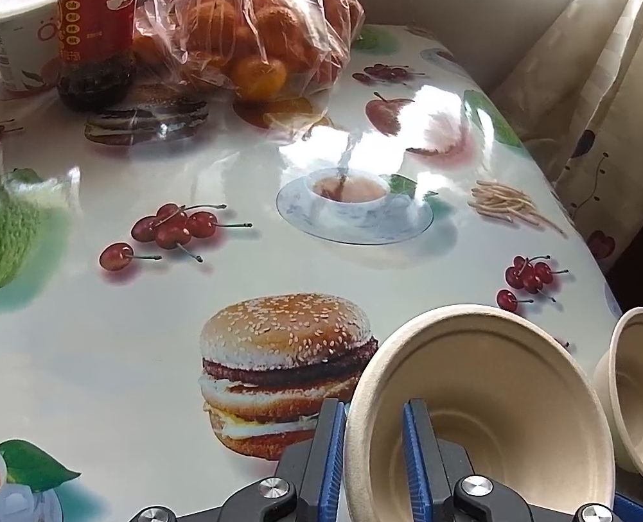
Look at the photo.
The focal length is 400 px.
Tell me the distance from the viewpoint to pixel (549,432). Answer in millimetres. Digits only.

149

Checking: how far is pixel (130,400) from my camera right now? Answer in millimetres. Digits only.

155

Who's farther from the camera here, pixel (468,15) or pixel (539,519)?

pixel (468,15)

Pixel (173,440) further away than pixel (227,107)?

no

How far apart are pixel (227,107) and pixel (173,440) in real space, point to point? Answer in millimetres. Digits only.

234

What is the Euclidean distance between pixel (539,519) and pixel (403,347)? Answer in millimetres. Digits only.

80

I'd like the distance from the camera to pixel (403,347). Answer in millimetres. Digits only.

136

